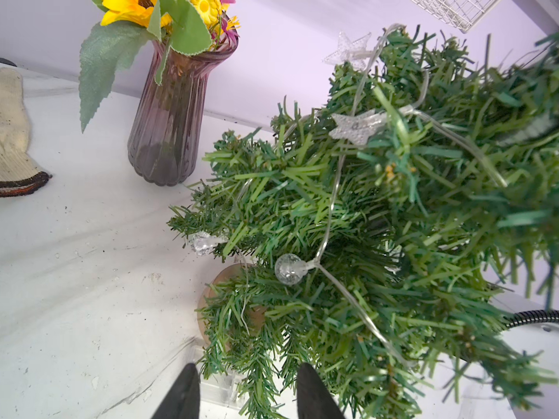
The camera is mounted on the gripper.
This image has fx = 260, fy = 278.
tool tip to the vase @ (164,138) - 313 millimeters
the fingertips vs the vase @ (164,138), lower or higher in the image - lower
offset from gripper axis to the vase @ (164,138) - 115 millimeters to the left, then 33 millimeters up
